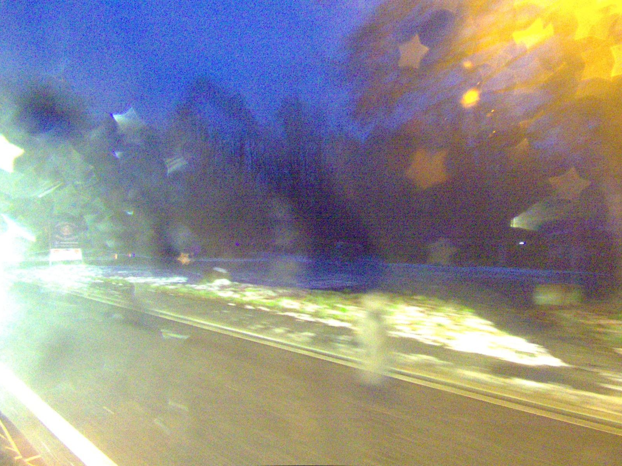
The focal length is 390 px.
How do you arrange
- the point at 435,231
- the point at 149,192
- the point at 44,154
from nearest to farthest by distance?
the point at 44,154
the point at 435,231
the point at 149,192

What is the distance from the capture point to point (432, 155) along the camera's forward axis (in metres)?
11.9

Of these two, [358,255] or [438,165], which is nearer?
[438,165]

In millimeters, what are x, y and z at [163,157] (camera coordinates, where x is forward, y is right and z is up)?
(70947, -27149, 13536)

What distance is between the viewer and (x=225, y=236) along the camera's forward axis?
1575 inches

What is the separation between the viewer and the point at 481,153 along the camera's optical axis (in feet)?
40.1

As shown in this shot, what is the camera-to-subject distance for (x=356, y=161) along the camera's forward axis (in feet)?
181

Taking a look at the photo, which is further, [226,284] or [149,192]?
[149,192]

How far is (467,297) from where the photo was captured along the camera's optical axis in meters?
11.3

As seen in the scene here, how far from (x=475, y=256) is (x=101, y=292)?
29.8 metres

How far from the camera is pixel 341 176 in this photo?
5131cm

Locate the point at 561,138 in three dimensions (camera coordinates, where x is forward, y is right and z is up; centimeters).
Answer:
(1257, 807, 296)

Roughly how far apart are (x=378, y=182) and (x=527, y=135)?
141 ft

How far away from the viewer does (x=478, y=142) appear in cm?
1317

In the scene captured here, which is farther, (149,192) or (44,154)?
(149,192)

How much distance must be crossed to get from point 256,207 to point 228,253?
33.7 m

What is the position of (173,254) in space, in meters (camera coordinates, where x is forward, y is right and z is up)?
(41.32, -14.68, -2.21)

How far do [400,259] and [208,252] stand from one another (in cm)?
2479

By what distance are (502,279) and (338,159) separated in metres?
34.8

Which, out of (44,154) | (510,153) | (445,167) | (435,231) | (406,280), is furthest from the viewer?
(435,231)

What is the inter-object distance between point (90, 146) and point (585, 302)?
3641cm

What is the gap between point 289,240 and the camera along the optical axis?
6069cm

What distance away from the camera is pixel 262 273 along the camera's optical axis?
67.7 feet
